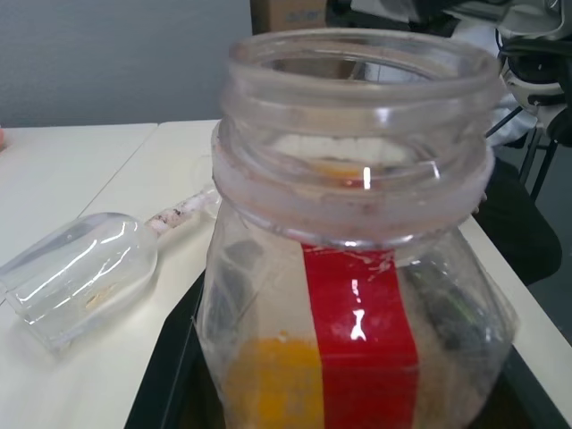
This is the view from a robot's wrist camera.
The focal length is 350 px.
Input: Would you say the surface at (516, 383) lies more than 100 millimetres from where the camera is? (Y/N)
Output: N
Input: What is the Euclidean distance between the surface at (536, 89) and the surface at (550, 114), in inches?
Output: My estimate is 1.0 inches.
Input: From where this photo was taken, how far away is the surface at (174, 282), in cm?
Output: Maybe 27.2 centimetres.
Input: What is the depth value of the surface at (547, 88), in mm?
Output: It's roughly 243 millimetres from the lens.
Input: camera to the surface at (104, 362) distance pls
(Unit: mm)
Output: Somewhere near 221 millimetres.
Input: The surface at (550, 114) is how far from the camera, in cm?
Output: Around 25.8 centimetres.
